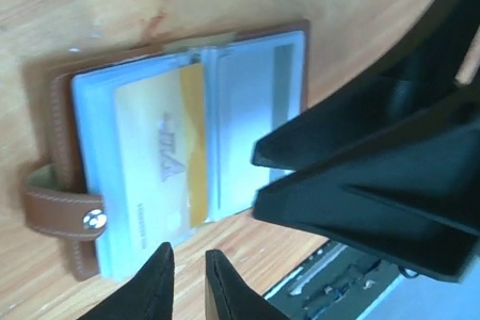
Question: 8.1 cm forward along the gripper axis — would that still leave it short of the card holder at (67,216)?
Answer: Nope.

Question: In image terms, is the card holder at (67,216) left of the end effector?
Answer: Yep.

